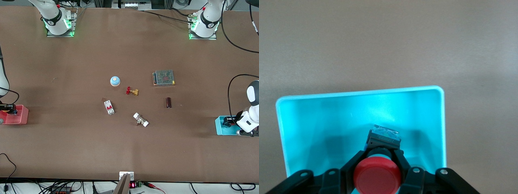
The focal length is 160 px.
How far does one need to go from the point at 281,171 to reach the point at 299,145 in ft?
0.318

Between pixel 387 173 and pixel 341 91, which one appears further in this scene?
pixel 341 91

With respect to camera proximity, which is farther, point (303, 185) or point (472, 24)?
point (472, 24)

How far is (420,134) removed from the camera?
0.208 metres

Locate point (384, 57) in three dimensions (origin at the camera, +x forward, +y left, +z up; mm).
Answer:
(198, 6, 52)

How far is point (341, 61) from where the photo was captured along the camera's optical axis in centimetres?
19.6

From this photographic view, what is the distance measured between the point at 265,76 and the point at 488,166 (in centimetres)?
32.3

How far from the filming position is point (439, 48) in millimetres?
201

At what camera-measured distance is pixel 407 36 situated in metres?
0.197

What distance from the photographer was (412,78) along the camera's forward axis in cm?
20.3

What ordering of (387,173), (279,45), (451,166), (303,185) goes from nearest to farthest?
(303,185) → (387,173) → (279,45) → (451,166)

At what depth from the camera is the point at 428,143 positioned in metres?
0.187

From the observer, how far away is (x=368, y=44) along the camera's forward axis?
19.6cm

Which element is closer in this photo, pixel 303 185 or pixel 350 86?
pixel 303 185

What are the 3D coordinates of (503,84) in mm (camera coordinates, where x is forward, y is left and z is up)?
(210, -153, 20)

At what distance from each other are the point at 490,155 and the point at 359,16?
0.258 m

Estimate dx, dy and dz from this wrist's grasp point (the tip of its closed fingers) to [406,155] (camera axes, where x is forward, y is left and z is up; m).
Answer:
(0.050, -0.033, -0.015)

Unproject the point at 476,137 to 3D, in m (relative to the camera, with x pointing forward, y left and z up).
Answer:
(0.217, -0.121, -0.054)

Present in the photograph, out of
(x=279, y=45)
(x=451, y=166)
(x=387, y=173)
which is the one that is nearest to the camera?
(x=387, y=173)

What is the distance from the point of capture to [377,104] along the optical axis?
20.4 cm

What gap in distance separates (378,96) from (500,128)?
0.176m

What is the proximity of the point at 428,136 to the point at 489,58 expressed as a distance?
132 mm

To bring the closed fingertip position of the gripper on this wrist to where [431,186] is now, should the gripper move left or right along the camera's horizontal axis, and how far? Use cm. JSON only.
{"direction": "right", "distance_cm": 3.8}

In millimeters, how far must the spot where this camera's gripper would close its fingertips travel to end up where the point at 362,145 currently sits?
53

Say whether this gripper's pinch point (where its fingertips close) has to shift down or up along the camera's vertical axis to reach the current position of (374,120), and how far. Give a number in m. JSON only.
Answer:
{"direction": "up", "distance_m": 0.033}

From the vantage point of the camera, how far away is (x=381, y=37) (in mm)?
196

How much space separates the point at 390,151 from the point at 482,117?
0.140 metres
